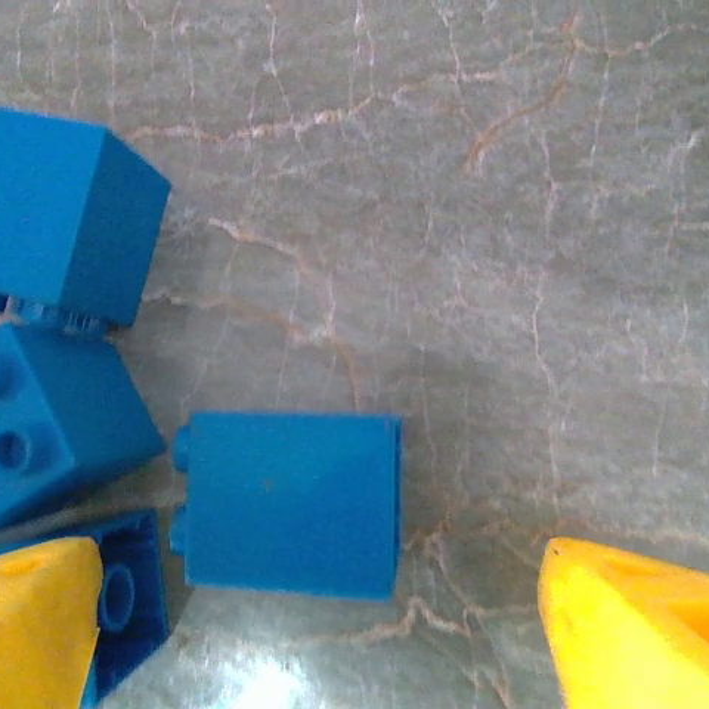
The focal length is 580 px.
Prompt: With pixel columns counted from the left edge, is the centre column minus the small blue brick located at column 33, row 420's column positive or negative?
Response: positive

Prompt: Reading the scene left to right like a line of text, which comes first, the blue lego located at column 291, row 505 or the small blue brick located at column 33, row 420?
Response: the small blue brick

